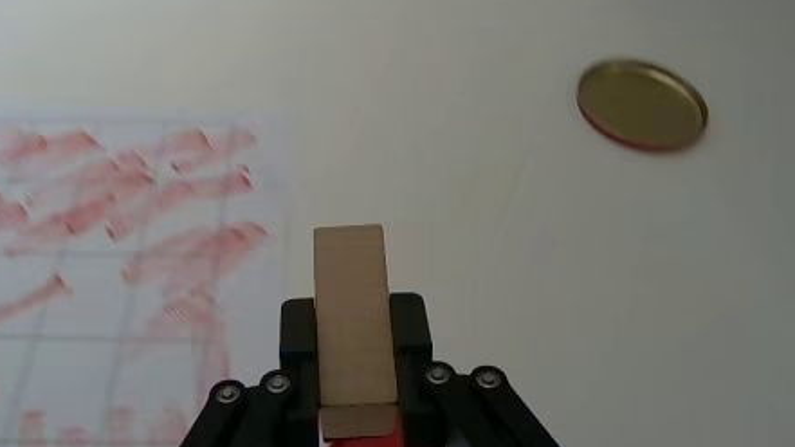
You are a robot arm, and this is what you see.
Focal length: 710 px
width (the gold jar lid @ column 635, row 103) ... 6.5 cm
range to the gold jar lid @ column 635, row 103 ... 36.8 cm
